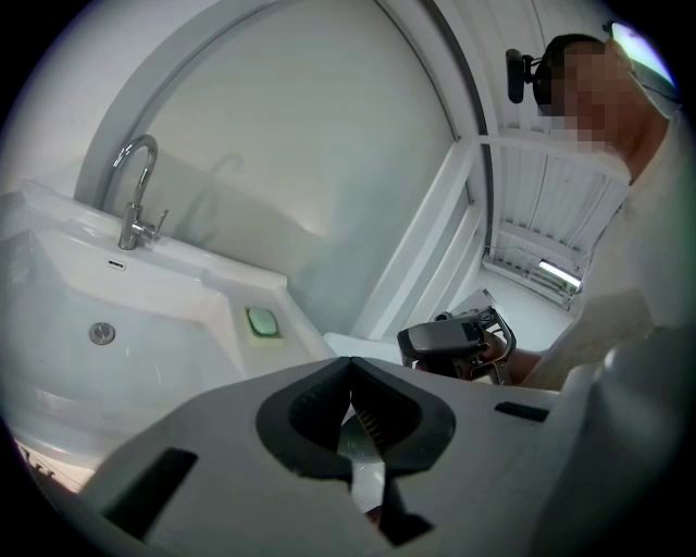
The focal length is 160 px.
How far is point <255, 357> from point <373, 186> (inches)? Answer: approx 37.0 in
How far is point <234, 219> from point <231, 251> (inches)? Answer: approx 5.0 in
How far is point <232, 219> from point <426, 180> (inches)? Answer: approx 53.3 in
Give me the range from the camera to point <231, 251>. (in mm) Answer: I'd say 551 mm.
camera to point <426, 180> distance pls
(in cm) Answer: That's 113.7 cm.
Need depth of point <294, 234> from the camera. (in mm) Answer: I'd say 693 mm.
